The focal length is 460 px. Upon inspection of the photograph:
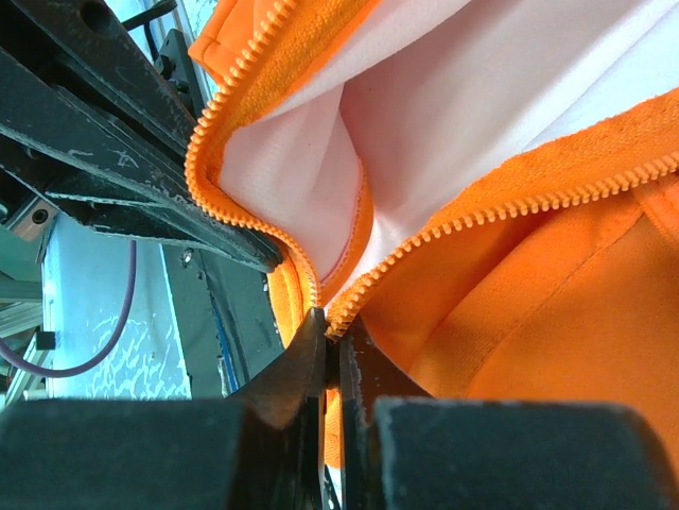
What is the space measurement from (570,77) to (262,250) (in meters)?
0.130

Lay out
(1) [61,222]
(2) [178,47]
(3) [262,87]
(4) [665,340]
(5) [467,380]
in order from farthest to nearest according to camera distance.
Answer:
(1) [61,222] > (2) [178,47] > (5) [467,380] > (4) [665,340] > (3) [262,87]

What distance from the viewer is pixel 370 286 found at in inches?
4.67

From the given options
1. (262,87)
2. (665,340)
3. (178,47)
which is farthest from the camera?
(178,47)

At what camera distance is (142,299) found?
447 millimetres

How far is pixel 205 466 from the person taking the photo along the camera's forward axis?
0.031m

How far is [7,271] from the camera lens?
2.117 m

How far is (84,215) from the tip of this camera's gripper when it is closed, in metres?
0.098

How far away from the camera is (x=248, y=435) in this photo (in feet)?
0.111

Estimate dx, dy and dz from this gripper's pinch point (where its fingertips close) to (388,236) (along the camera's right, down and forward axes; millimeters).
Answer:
(26, -29, 76)

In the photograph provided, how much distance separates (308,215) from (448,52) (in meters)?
0.107

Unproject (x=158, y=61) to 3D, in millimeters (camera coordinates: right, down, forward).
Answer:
(-178, -191, 450)

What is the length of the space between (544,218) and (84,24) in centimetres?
14.4

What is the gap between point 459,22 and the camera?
198 mm

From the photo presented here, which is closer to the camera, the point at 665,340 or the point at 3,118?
the point at 3,118

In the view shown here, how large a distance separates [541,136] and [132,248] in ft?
1.337

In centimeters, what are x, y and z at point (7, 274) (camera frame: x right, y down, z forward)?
(-155.1, 9.2, 211.2)

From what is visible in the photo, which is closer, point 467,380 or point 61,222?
point 467,380

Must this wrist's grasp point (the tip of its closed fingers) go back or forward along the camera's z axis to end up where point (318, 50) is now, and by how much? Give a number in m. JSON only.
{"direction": "back", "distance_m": 0.038}

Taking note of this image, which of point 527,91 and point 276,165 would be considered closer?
point 276,165

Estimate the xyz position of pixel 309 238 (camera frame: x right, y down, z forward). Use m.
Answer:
(-0.010, -0.006, 0.156)

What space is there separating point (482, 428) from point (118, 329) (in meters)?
0.469

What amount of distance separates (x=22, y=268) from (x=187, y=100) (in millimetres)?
2233

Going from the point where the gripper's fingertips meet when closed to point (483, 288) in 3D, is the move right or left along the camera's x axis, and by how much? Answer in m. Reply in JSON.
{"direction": "right", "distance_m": 0.050}

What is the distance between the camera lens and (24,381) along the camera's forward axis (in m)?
0.747

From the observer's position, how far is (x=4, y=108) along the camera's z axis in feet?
0.364

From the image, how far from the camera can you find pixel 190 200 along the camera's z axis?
5.18 inches
